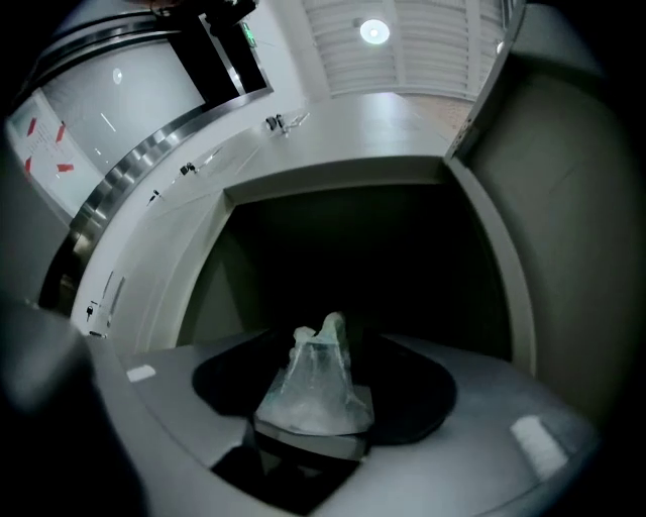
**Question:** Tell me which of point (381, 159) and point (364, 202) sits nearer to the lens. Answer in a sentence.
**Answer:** Point (381, 159) is nearer the lens.

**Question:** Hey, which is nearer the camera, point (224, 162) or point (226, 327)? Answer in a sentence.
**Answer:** That would be point (226, 327).

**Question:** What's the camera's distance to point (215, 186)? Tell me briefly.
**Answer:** Approximately 0.186 meters.

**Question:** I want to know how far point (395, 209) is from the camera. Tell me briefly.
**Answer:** Roughly 0.152 meters from the viewpoint.

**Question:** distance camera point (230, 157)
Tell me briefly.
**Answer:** Roughly 0.257 meters from the viewpoint.

